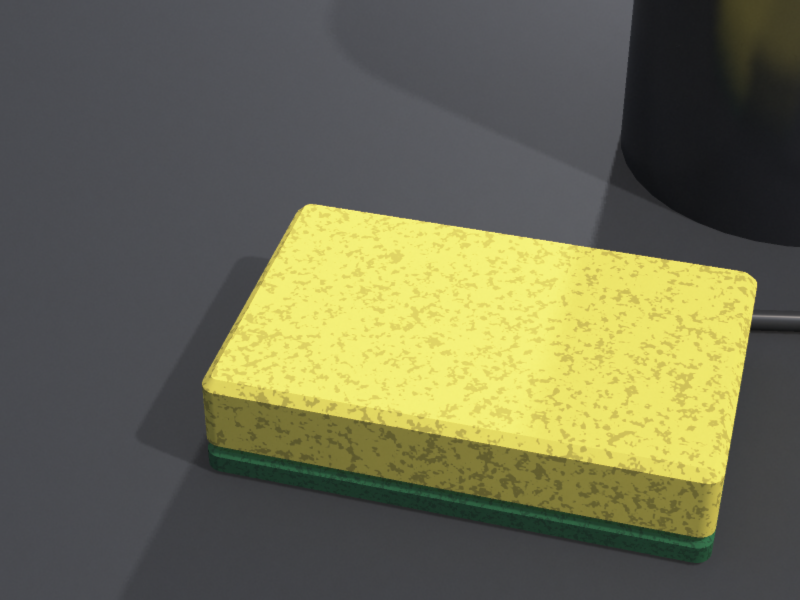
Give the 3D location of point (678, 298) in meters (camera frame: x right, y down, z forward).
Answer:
(0.059, 0.000, 0.355)

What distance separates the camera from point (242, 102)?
18.29 inches

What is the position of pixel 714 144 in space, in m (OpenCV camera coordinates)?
(0.075, -0.037, 0.404)

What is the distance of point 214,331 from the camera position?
0.39 metres

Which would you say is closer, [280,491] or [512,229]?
[280,491]

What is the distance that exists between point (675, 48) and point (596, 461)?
0.411 feet

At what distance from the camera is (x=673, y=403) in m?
0.33

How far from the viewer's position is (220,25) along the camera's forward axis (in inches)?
19.65

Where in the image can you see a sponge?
(487,379)

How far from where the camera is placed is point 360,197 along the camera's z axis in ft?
1.40

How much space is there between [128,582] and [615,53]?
0.770 ft

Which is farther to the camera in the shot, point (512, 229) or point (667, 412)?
point (512, 229)

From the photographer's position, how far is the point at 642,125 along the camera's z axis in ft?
1.39

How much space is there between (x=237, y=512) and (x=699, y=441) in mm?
93

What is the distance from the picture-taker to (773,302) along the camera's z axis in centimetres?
39.4

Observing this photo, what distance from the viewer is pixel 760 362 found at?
37.7cm

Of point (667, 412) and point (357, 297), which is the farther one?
point (357, 297)

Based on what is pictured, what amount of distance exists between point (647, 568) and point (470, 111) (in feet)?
0.56
